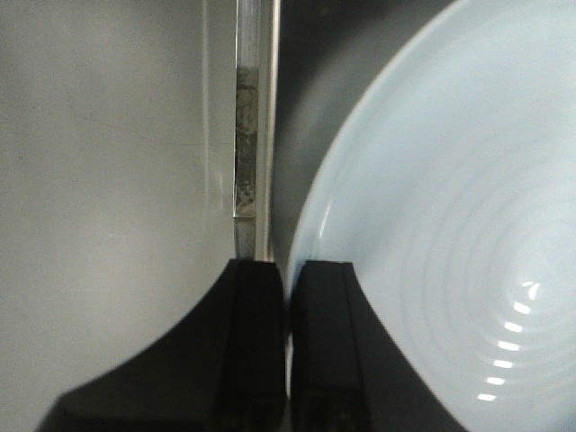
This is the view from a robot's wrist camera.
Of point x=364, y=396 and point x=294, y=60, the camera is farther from point x=294, y=60.
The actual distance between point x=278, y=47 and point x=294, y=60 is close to 6 mm.
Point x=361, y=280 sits 133 mm from the camera.
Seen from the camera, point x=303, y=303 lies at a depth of 96 mm.
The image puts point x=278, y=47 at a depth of 114 mm.
